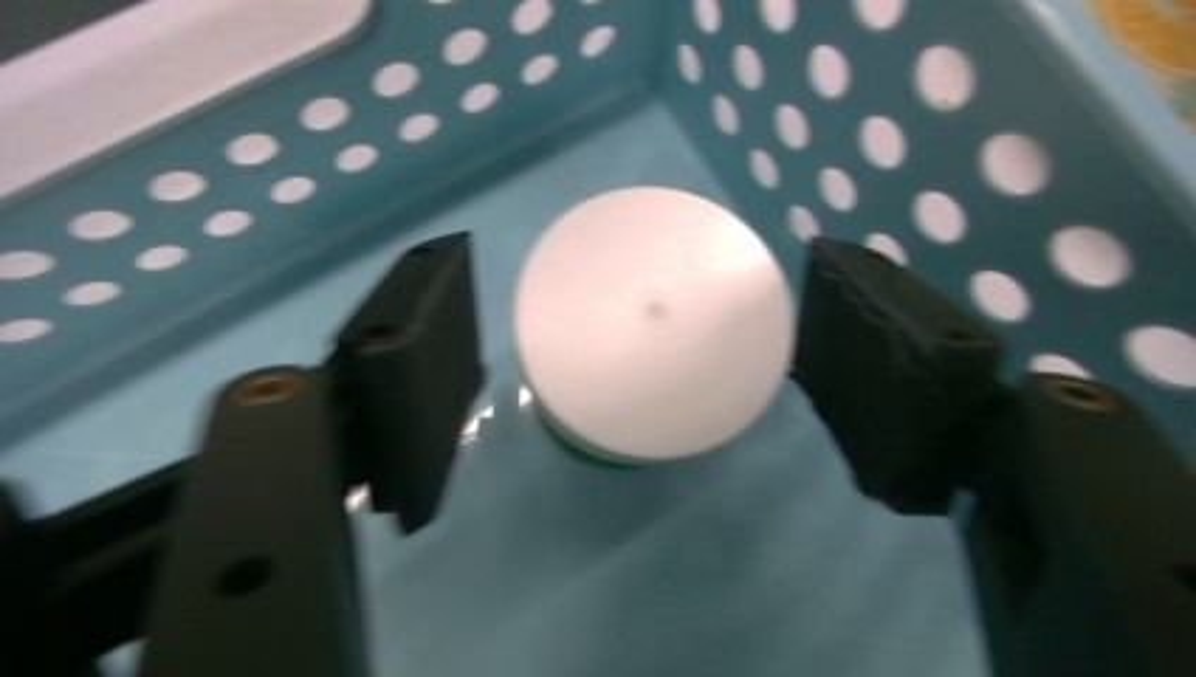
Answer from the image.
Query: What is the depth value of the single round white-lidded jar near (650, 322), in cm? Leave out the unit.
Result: 8.7
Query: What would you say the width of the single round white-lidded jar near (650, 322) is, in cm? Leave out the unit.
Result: 4.0
